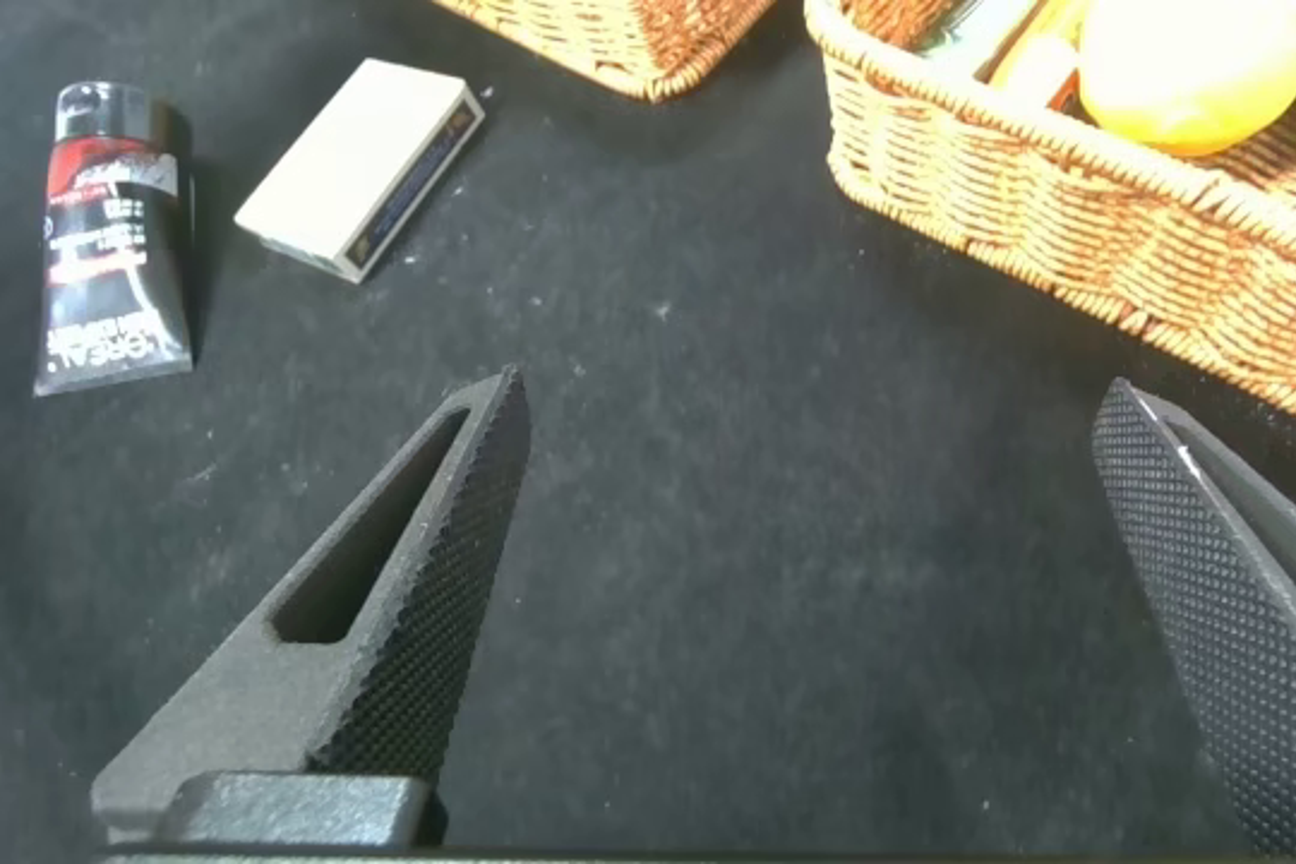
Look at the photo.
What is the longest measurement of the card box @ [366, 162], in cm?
9.7 cm
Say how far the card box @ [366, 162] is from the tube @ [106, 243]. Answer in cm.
11.1 cm
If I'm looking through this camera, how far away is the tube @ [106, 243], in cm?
31.4 cm
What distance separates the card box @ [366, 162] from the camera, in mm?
315 mm
